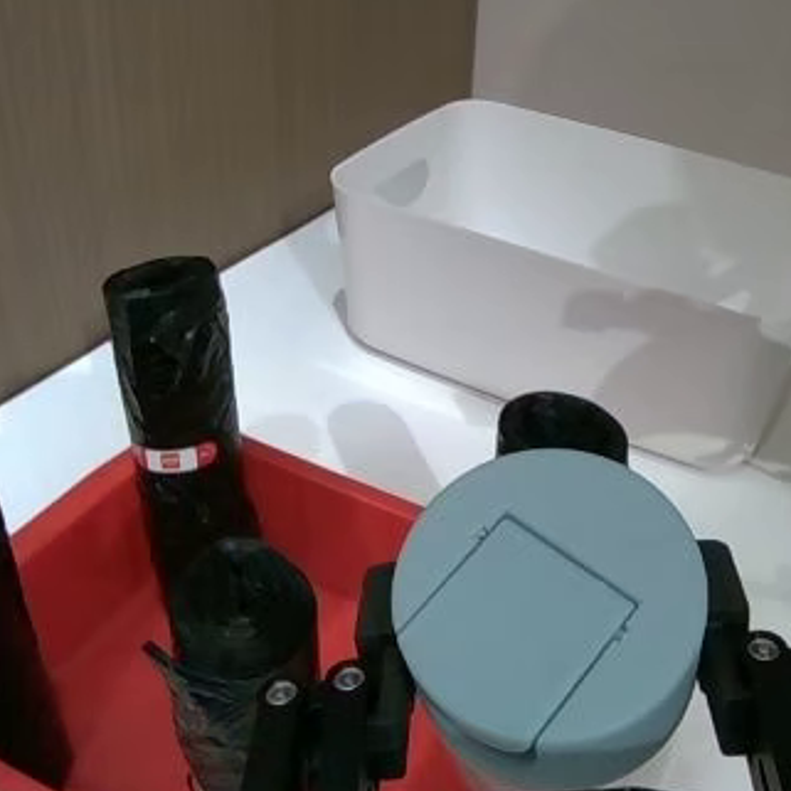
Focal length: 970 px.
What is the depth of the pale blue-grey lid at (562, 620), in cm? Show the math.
Real size ≈ 5.1 cm
Endpoints: (393, 620), (705, 620)
Apparent size = 705 - 393 = 312 px
Depth = focal length · real size / apparent size = 970 · 5.1 / 312 = 15.9 cm
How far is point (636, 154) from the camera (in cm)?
67.9
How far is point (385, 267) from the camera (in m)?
0.585
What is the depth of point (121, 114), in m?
0.578
